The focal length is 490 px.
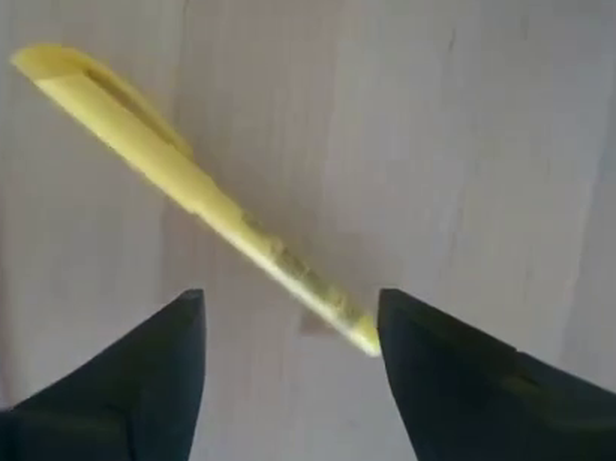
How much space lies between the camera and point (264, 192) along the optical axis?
0.14m

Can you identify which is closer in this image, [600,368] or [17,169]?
[17,169]

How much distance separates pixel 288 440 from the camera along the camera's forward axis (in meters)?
0.16

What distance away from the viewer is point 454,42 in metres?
0.15

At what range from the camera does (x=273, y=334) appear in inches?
5.90

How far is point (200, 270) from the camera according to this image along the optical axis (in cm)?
14.2

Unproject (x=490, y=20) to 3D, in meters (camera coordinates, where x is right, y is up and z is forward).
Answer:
(0.055, 0.064, 0.155)

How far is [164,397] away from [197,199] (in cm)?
6.8

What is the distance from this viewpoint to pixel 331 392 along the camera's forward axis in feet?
0.52

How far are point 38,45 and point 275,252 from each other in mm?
87

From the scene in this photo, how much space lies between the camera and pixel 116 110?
0.12 meters

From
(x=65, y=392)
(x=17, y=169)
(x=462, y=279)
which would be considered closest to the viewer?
(x=65, y=392)

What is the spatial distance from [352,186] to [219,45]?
5.7 centimetres

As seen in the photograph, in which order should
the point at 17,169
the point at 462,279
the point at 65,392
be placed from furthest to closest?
the point at 462,279 > the point at 17,169 > the point at 65,392

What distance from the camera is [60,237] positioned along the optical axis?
0.13 meters

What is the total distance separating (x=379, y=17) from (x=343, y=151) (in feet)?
0.13

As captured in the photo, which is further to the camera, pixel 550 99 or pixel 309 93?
pixel 550 99

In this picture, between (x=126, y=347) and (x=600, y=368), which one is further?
(x=600, y=368)

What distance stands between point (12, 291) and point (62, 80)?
0.201 ft

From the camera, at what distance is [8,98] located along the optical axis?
0.12 m

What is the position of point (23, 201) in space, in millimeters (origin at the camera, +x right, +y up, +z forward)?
(-80, 8, 126)

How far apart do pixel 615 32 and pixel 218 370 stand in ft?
0.54

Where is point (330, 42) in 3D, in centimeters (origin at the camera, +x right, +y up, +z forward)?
(0.6, 5.5, 14.3)
